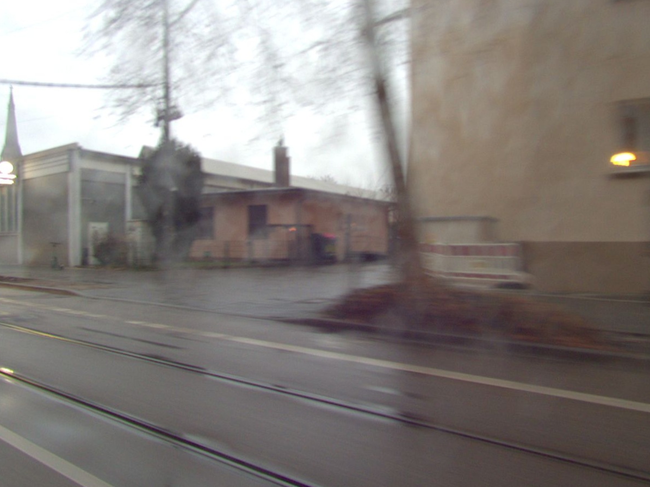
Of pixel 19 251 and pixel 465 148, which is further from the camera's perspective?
pixel 19 251

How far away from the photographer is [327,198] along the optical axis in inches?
1079

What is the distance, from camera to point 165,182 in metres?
22.2

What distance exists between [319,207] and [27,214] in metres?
16.0

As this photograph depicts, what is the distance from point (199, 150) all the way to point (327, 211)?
23.8 ft

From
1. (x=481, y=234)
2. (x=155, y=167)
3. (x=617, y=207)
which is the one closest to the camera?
(x=617, y=207)

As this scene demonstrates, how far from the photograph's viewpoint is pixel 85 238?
85.7 ft

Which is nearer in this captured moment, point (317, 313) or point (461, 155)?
point (317, 313)

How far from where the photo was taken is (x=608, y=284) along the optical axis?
479 inches

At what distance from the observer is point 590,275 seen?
1229 cm

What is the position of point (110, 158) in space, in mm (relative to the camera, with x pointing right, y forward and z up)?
(-10989, 27199, 4224)

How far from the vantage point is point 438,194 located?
70.8 ft

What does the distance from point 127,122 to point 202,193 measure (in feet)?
34.6

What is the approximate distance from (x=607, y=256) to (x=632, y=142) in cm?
250

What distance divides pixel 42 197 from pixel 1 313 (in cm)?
1923

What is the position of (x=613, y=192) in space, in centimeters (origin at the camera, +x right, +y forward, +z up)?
(624, 1210, 108)

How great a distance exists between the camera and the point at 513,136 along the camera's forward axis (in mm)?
20360

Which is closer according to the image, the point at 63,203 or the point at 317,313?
the point at 317,313

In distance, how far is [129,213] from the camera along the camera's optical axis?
28491 millimetres

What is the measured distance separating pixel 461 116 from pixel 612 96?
30.4ft

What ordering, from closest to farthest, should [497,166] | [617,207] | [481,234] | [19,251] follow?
1. [617,207]
2. [481,234]
3. [497,166]
4. [19,251]

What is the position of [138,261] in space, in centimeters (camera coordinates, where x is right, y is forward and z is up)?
(-788, 2259, -75)

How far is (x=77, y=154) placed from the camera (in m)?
25.5
